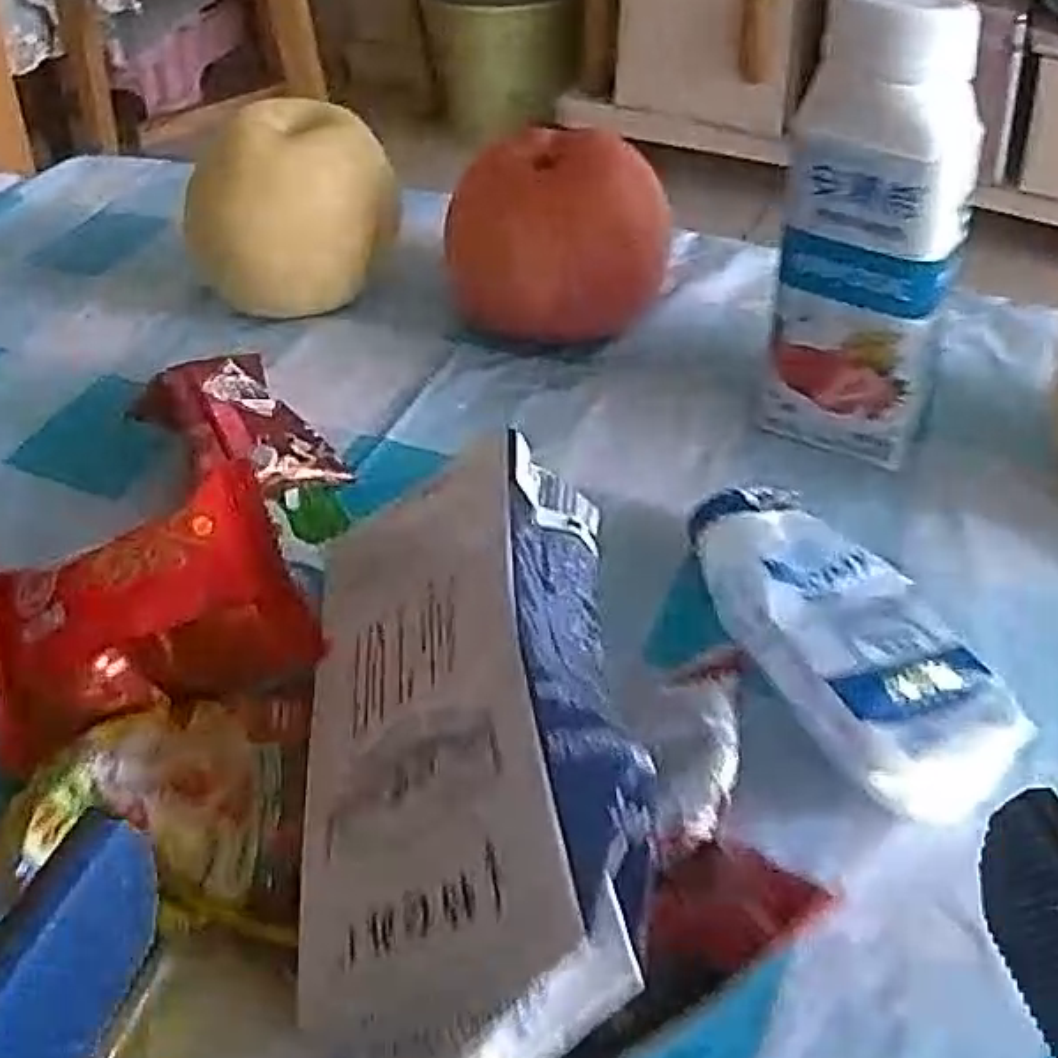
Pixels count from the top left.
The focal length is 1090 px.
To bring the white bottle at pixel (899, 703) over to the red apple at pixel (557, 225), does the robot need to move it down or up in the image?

Up

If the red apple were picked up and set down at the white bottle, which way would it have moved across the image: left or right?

Right

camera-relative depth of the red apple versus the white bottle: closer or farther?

Farther

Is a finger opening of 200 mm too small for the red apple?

Nope

